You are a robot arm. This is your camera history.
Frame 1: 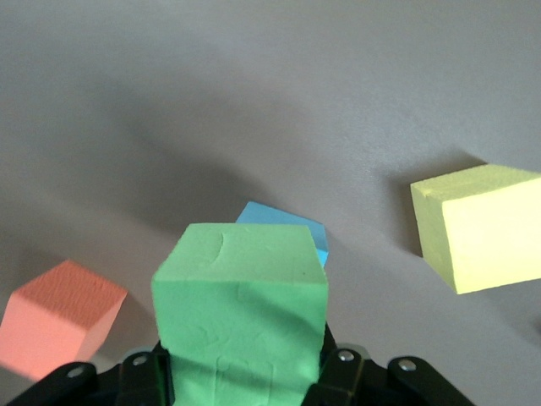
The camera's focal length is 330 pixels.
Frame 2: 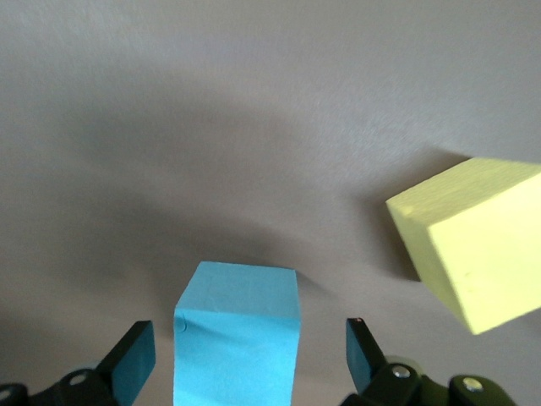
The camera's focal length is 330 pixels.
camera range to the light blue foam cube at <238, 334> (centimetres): 15.5
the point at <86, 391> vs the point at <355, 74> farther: point at <355, 74>
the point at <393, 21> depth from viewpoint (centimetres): 17.7
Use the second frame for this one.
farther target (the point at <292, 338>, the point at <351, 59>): point at <351, 59>
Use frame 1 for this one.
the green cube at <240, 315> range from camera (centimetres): 11.0
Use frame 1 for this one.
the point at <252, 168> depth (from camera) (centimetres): 25.0
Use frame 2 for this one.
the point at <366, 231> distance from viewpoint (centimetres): 20.4
